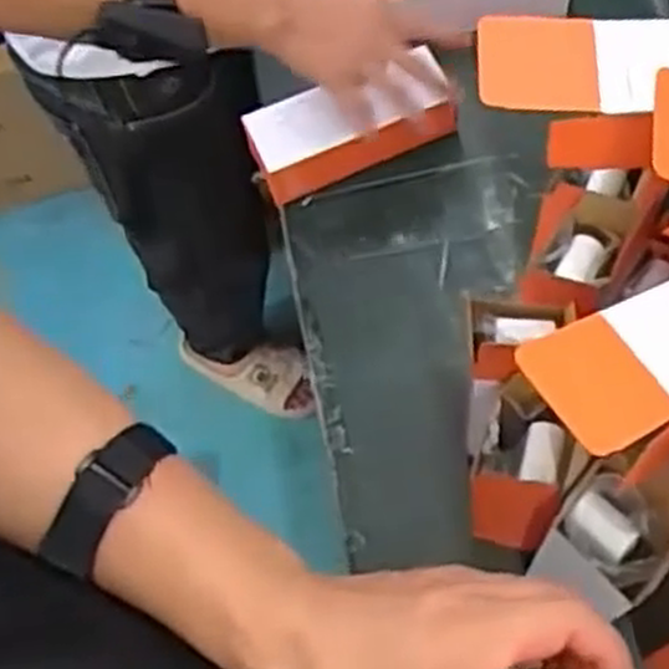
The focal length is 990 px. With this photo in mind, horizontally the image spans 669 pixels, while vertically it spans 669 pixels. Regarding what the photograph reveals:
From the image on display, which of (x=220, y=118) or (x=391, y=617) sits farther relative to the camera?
(x=220, y=118)

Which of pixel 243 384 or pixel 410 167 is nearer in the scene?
pixel 410 167

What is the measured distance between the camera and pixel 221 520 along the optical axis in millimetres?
447

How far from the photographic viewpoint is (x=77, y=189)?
5.727 ft

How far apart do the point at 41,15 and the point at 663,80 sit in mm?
416

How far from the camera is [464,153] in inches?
34.36

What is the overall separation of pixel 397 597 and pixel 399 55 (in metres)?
0.492

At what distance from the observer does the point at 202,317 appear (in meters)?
1.400

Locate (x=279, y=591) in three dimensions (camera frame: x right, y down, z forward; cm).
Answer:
(-2.2, 10.8, 43.3)

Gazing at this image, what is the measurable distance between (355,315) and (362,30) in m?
0.231

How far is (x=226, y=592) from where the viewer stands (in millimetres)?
428

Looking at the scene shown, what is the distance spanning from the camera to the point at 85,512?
428mm

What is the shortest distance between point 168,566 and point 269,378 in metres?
1.137

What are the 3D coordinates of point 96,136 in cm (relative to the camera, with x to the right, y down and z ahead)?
(-22.5, -19.0, 95.8)

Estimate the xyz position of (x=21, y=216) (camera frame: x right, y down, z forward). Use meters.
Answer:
(-0.534, -0.205, 1.755)

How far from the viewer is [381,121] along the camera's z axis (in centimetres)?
80.6

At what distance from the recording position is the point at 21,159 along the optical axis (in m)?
1.664

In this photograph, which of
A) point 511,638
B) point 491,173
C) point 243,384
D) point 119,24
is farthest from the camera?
point 243,384

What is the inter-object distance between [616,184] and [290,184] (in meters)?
0.299

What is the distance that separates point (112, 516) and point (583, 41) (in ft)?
1.169

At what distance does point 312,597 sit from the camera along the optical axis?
1.418 ft

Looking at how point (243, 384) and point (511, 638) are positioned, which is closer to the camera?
point (511, 638)

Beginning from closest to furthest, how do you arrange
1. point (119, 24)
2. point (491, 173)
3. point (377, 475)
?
point (119, 24)
point (377, 475)
point (491, 173)
